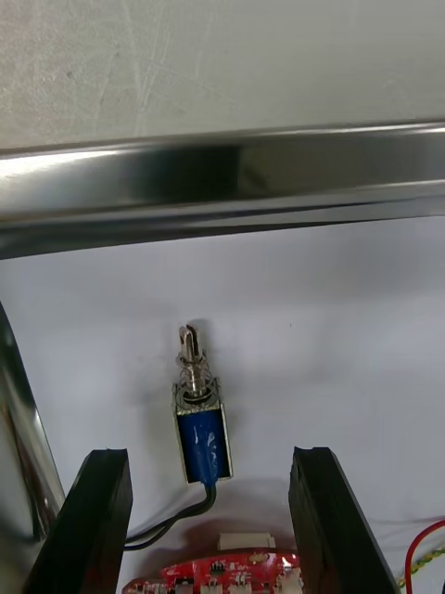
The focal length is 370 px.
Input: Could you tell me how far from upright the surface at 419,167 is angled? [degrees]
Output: Around 83°
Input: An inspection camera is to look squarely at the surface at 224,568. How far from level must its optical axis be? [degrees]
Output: Around 81°
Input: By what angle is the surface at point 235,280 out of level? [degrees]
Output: Around 0°
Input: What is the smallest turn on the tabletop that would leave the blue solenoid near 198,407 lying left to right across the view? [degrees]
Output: Around 84°
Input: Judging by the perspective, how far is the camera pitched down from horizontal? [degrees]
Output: Around 68°
